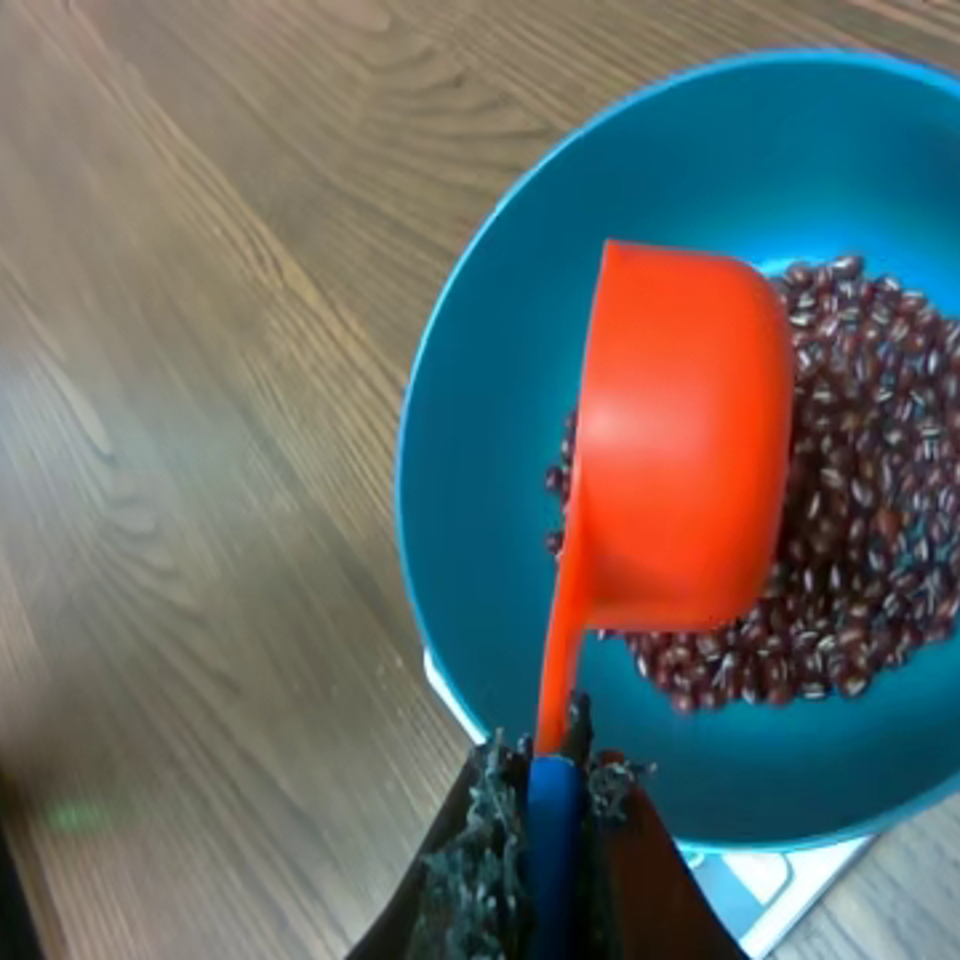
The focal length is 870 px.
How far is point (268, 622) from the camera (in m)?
0.401
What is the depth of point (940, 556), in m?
0.207
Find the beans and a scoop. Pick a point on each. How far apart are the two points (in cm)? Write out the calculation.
Beans: pixel (876, 508), depth ≈ 21.2 cm
Scoop: pixel (676, 430), depth ≈ 12.2 cm
Gap across the image ≈ 6.1 cm
Depth gap = 21.2 − 12.2 = 9.0 cm
Total distance = √(gap across the image² + depth gap²) = √(6.1² + 9.0²) = 10.9 cm
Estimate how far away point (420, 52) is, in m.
0.411
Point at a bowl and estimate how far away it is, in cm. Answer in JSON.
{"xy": [505, 350], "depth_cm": 24.3}
